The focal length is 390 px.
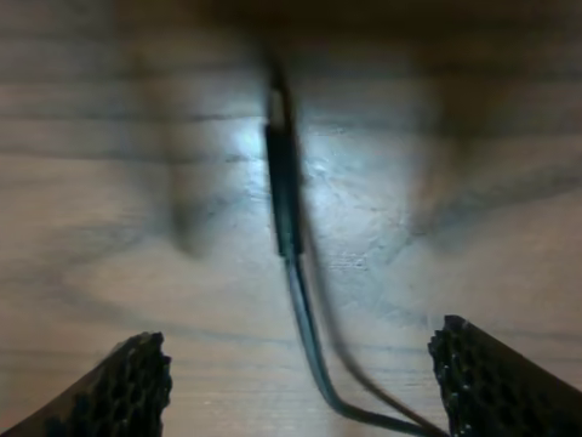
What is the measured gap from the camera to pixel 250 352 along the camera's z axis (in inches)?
5.44

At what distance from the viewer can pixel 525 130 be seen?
0.084m

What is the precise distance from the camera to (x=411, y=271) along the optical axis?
0.363 ft

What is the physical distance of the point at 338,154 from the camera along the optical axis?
89 mm

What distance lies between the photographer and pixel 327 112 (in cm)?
8.3

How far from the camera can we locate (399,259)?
0.355ft

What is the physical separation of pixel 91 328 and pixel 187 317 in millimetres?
36

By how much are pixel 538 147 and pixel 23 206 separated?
12.7 cm

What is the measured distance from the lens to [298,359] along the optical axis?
0.140 m

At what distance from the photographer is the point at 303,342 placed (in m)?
0.133

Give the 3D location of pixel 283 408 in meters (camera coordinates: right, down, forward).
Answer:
(-0.003, 0.078, 0.162)

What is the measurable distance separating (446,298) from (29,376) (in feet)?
0.530

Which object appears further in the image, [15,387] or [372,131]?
[15,387]

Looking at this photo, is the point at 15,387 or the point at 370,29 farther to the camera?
the point at 15,387

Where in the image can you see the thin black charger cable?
(303, 318)

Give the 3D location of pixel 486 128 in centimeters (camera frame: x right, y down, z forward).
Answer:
(4.2, -1.9, 8.4)

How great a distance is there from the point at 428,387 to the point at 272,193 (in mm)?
103

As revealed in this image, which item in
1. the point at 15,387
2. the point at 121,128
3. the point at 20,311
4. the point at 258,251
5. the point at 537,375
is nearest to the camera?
the point at 537,375
